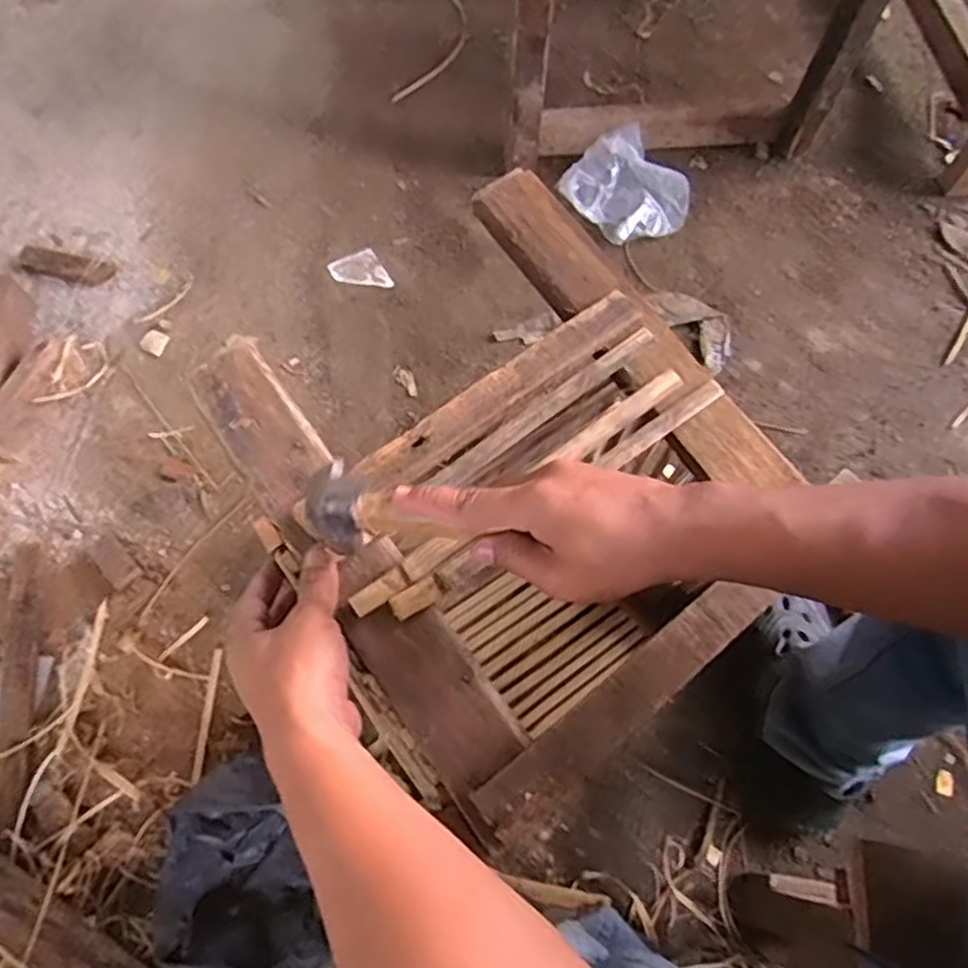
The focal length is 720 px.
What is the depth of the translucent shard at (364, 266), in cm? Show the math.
Endpoints: (327, 269), (386, 269)
Actual size ≈ 8.6 cm
Size in the image = 386 − 327 = 59 px
Depth = focal length × actual size ÷ size in the image = 720 × 8.6 ÷ 59 = 104.9 cm
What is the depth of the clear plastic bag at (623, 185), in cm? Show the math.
Endpoints: (587, 148), (674, 233)
Actual size ≈ 18.6 cm
Size in the image = √((674 − 587)² + (233 − 148)²) = 122 px
Depth = focal length × actual size ÷ size in the image = 720 × 18.6 ÷ 122 = 109.8 cm
